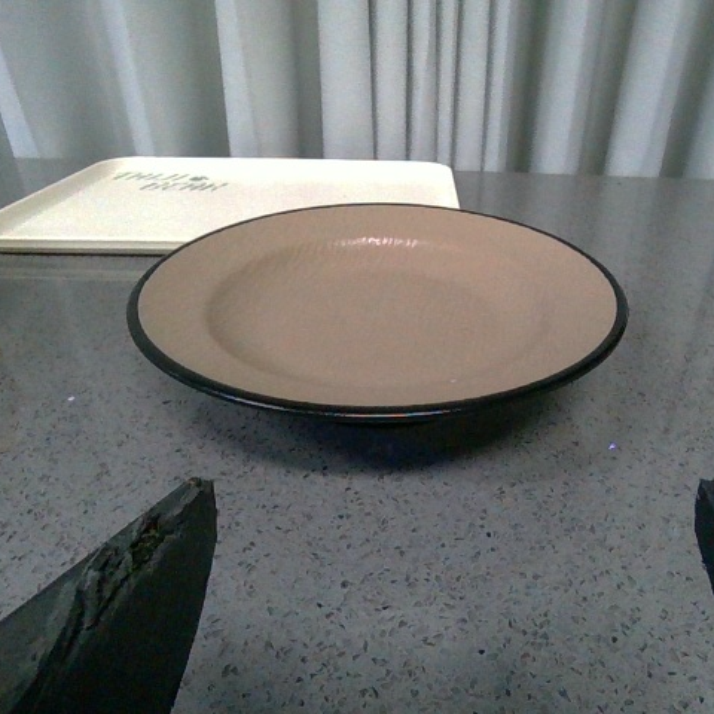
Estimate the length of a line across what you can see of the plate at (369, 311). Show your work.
Real span ≈ 21.1 cm
Opposite edges: (128, 312), (626, 312)
Apparent span = 626 − 128 = 498 px
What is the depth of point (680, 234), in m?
0.507
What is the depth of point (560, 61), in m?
0.628
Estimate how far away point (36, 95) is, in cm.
69.2
